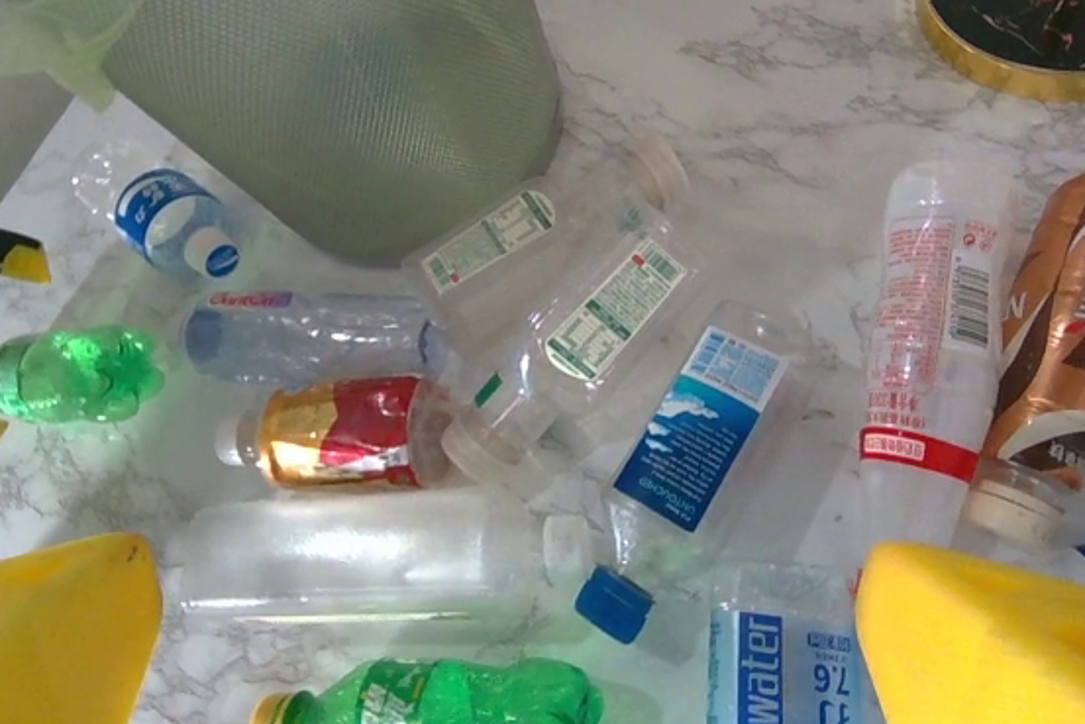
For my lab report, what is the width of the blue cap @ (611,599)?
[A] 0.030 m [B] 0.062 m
[A]

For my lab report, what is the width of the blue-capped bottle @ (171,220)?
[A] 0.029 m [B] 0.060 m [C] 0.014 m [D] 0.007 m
[B]

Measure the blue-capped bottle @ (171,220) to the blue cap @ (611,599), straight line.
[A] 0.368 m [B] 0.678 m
[A]

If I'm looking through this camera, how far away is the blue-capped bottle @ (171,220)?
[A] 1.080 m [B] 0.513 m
[B]

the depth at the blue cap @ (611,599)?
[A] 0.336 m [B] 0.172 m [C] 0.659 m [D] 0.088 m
[A]

